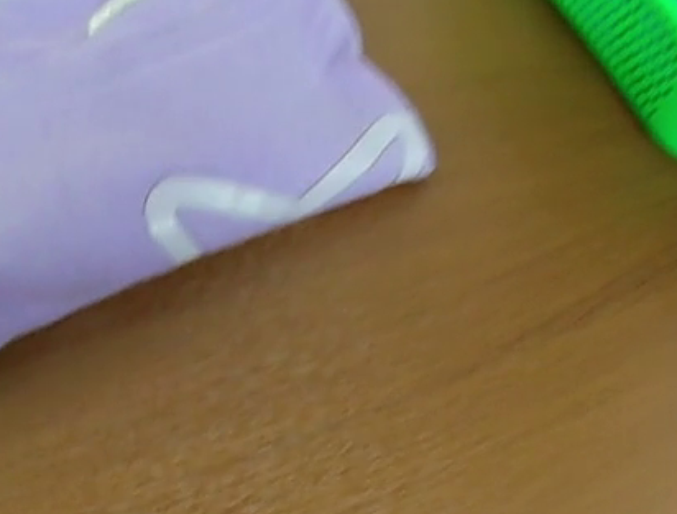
How far does the camera sit from the bright purple shirt at (x=120, y=181), in centimetres? Answer in a sentence. It's about 25.9 centimetres away.
what is distance of the point at (x=615, y=240) to the camera
Give it in centimetres. Tell me briefly. 34.8 centimetres, roughly.
Is the point at (x=53, y=427) further away from the camera than the point at (x=395, y=30)? no
Which has the larger distance to the camera, the point at (x=74, y=181) or the point at (x=661, y=403)? Tell me briefly. Farther: the point at (x=661, y=403)
the point at (x=147, y=358) further than 20 centimetres from cam yes
How far is the bright purple shirt at (x=120, y=181) from the point at (x=395, y=30), in centimetres? Tell me briefly. About 19.4 centimetres.
